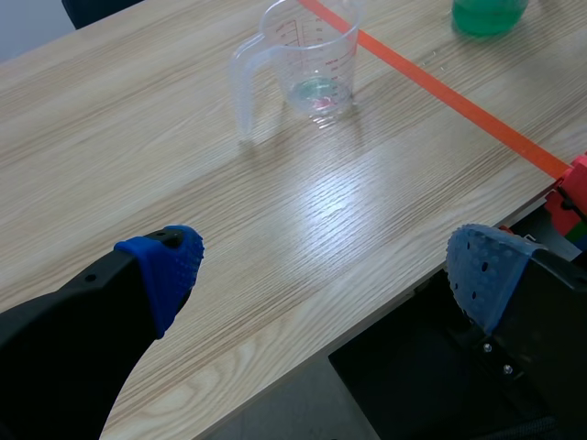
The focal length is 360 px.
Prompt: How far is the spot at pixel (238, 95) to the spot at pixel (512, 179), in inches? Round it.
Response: About 10 inches, straight-line.

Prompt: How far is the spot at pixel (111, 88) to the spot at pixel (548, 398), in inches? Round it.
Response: About 20 inches, straight-line.

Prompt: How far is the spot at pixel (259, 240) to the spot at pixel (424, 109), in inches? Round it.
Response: About 8 inches, straight-line.

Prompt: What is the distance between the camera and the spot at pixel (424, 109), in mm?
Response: 358 millimetres, roughly.

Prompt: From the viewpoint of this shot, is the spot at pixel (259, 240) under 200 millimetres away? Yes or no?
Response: No.

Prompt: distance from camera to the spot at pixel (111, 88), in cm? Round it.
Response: It's 45 centimetres away.

